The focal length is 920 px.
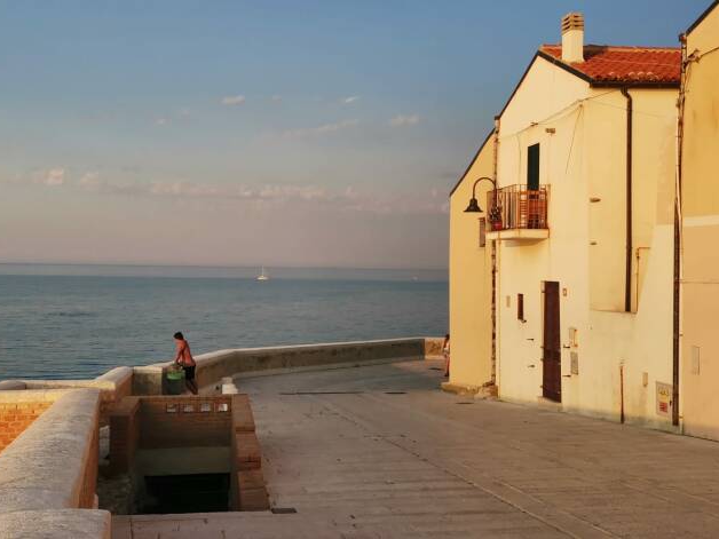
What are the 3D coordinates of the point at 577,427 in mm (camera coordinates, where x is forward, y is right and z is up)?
(15156, 3617, -2619)

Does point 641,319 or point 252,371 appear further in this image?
point 252,371

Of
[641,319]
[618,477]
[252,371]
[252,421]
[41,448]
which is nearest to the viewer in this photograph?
[41,448]

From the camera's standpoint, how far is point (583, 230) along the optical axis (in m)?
17.9

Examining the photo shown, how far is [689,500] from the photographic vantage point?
859 cm

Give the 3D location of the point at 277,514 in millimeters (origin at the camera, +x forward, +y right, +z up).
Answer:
(8077, -712, -2140)

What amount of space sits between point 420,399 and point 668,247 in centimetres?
837

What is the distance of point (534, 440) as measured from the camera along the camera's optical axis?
527 inches

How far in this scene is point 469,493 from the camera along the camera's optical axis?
9.08 m

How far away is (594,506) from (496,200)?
45.2 feet

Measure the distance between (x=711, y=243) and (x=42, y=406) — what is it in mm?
9595

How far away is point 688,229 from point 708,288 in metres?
0.99

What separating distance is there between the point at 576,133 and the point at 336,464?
973 cm

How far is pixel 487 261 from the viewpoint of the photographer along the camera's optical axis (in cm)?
2471

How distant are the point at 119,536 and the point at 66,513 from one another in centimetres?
252

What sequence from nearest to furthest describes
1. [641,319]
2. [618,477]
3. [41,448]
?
[41,448] < [618,477] < [641,319]

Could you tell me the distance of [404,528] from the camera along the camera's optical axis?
7574 millimetres

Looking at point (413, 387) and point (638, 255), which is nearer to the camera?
point (638, 255)

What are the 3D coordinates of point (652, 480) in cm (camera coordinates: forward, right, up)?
(974, 313, -225)

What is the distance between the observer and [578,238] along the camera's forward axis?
18155 millimetres

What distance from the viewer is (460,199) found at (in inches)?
1036

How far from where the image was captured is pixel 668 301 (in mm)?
14254

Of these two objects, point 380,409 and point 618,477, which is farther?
point 380,409
